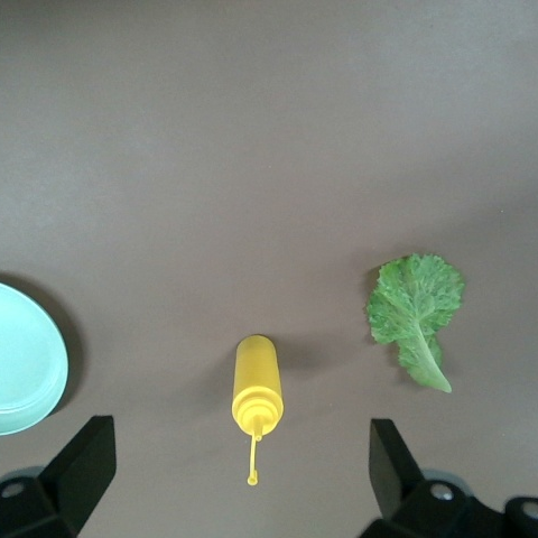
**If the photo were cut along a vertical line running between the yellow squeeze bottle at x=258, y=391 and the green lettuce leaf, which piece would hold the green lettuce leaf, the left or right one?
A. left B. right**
B. right

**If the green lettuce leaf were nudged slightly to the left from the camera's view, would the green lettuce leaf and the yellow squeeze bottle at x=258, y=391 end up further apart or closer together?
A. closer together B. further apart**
A. closer together

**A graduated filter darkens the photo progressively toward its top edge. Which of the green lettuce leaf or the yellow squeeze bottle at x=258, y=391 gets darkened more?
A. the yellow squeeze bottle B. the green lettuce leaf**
B. the green lettuce leaf

